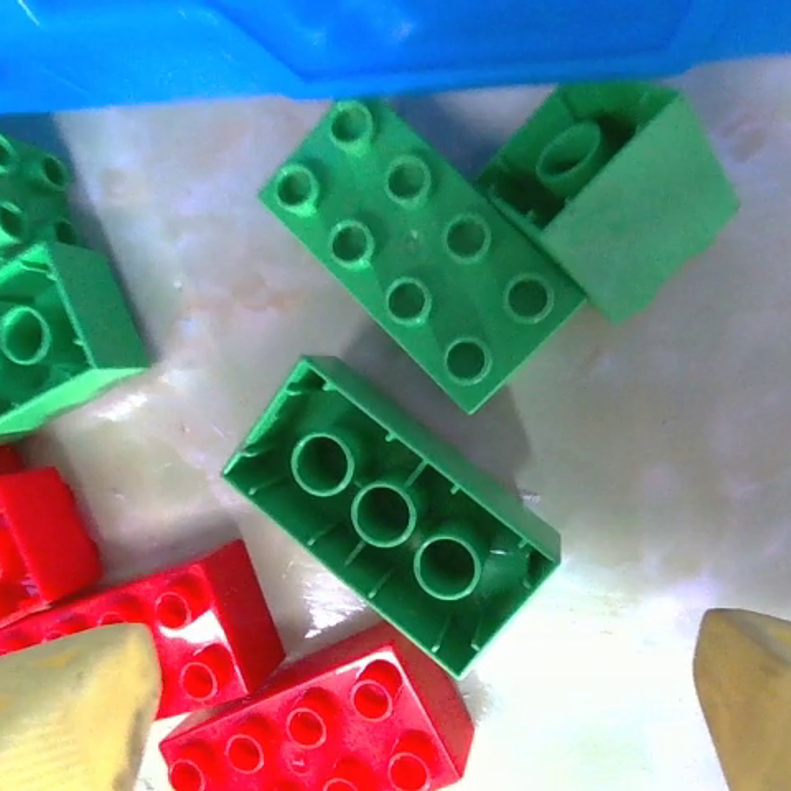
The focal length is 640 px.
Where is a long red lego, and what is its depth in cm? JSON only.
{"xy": [363, 716], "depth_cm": 12.9}
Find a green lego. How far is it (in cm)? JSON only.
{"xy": [25, 345], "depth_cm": 14.8}
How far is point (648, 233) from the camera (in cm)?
11.2
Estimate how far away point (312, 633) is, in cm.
15.5
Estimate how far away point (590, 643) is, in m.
0.140
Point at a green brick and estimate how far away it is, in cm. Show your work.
Location: (439, 547)
Edges: (270, 404), (515, 612)
Apparent size = √((515 - 270)² + (612 - 404)²) = 321 px
Actual size ≈ 6.4 cm
Depth = focal length × actual size / apparent size = 640 × 6.4 / 321 = 12.8 cm
